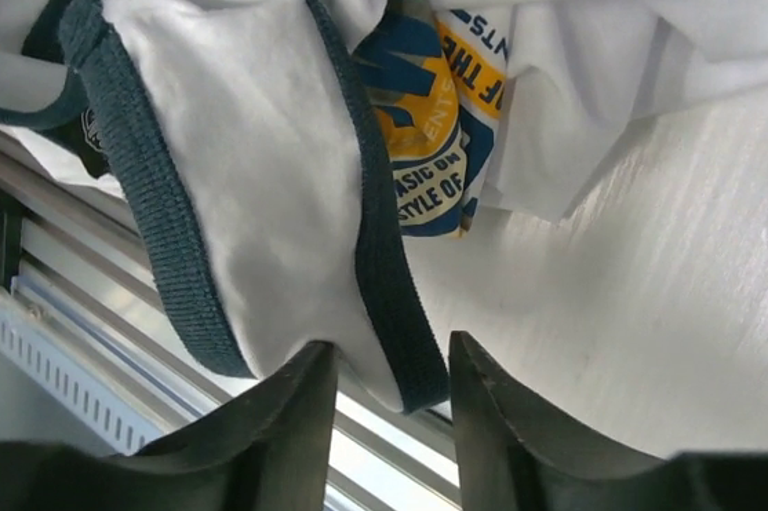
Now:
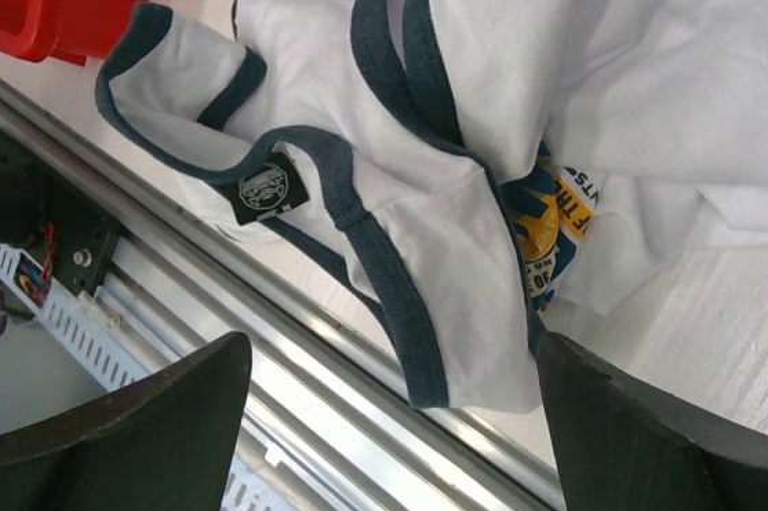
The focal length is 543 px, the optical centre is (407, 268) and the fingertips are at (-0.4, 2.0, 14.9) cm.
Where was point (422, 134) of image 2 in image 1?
out of view
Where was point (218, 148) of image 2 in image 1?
[38, 80]
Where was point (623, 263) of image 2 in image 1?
[559, 141]
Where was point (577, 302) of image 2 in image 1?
[517, 210]
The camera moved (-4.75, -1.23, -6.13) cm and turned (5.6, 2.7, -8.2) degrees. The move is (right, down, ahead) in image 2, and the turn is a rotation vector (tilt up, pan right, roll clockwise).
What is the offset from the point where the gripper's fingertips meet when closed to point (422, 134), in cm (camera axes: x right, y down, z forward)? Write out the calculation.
Match in image 1: out of view, so can't triangulate
Depth by eye: about 18.9 cm
Right of the camera = (x - centre x) * depth / focal length = (422 - 407) * 18.9 / 543 = 0.5 cm
Down from the camera = (y - centre y) * depth / focal length = (134 - 268) * 18.9 / 543 = -4.7 cm
Offset = (right, down, depth) - fingertips = (0.5, -4.7, 18.9) - (-0.4, 2.0, 14.9) = (0.9, -6.7, 4.0) cm
If I closed now, would that point be between the fingertips? no
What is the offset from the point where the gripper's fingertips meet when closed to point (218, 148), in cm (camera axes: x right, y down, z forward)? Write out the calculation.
Match in image 1: (38, 80)
Lens distortion: small
Corrected for the turn = (38, 80) rotated by (-5.6, -2.7, 8.2) degrees = (40, 81)
Parallax in x = 40 - 218 = -178 px
Pixels from centre = 40 - 407 = -367 px
Depth = (focal length * move right - pixels from centre * move ahead) / parallax = (543 * (-4.75) - (-367) * (-6.13)) / (-178) = (-2579.25 - 2249.71) / (-178) = -4828.96 / (-178) = 27.1 cm
Right of the camera = (x - centre x) * depth / focal length = (218 - 407) * 27.1 / 543 = -9.4 cm
Down from the camera = (y - centre y) * depth / focal length = (148 - 268) * 27.1 / 543 = -6.0 cm
Offset = (right, down, depth) - fingertips = (-9.4, -6.0, 27.1) - (-0.4, 2.0, 14.9) = (-9.0, -8.0, 12.2) cm
If I closed now, would that point be between the fingertips? no
